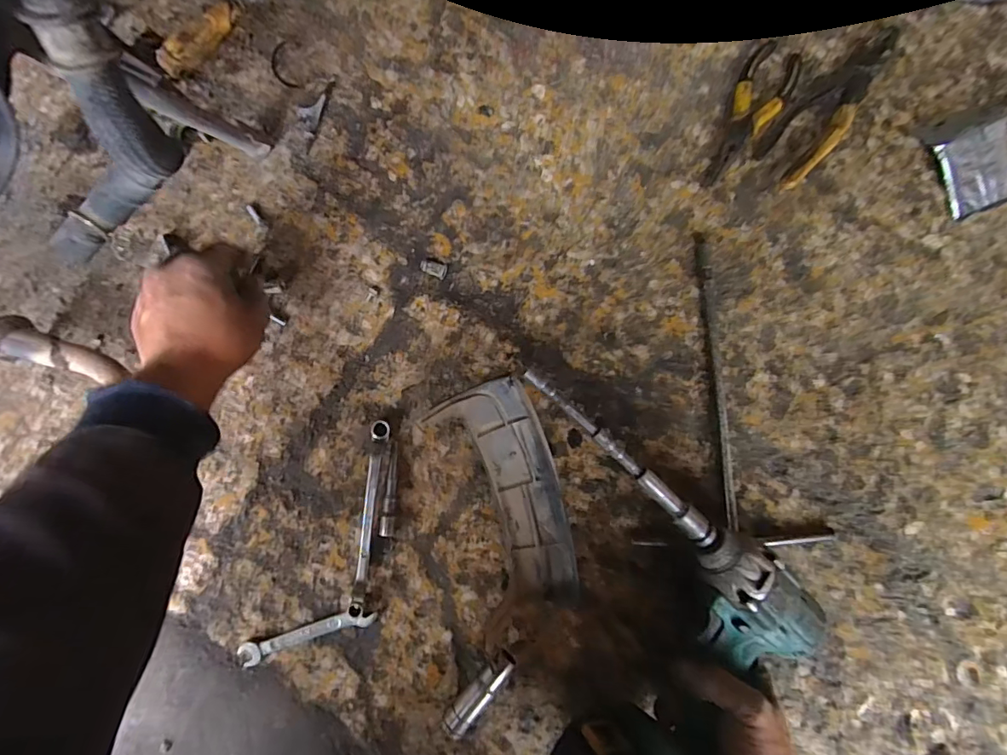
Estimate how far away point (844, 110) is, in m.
0.47
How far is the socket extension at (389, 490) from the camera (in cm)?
43.7
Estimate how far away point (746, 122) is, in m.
0.47
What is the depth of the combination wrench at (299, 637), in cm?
42.4
